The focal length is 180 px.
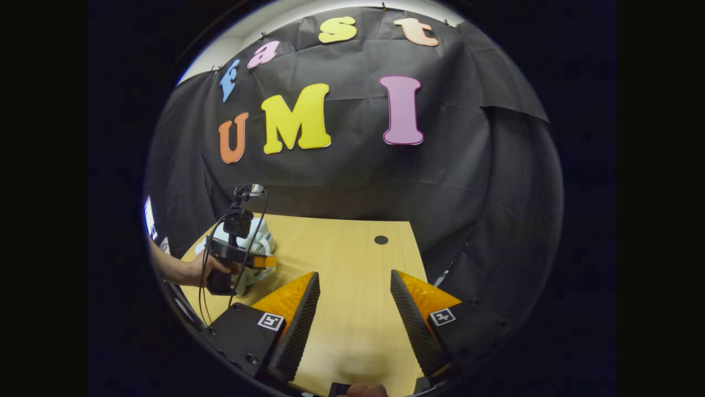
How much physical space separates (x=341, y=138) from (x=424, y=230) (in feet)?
2.011

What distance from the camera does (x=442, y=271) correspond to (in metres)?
0.988

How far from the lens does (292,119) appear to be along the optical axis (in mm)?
622

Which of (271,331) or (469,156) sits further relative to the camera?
(469,156)

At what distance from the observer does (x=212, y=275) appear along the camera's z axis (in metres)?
0.264

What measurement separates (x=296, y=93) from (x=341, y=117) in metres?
0.235

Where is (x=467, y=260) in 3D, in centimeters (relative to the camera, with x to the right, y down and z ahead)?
(66.4, 29.1, 84.4)

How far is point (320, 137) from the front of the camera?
65.4 centimetres

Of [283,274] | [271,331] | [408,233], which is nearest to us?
[271,331]

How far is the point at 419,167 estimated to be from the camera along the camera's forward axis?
0.673 metres

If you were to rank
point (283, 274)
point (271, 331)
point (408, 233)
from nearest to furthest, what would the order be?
point (271, 331)
point (283, 274)
point (408, 233)

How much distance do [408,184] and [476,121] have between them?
464 millimetres

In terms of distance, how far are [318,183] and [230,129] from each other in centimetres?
56.3

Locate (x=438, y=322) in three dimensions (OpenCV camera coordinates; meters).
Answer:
(0.046, 0.064, 0.070)

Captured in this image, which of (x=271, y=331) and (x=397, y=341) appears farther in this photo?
(x=397, y=341)

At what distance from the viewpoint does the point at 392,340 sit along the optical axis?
33.9 centimetres

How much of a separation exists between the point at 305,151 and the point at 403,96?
0.471 metres

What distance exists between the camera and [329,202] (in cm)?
81.4

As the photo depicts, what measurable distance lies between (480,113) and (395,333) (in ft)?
3.135

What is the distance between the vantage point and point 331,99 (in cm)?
56.1

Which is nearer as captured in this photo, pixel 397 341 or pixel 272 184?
pixel 397 341

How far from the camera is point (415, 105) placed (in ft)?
1.756

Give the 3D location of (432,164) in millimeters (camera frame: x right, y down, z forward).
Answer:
(332, -234, 659)
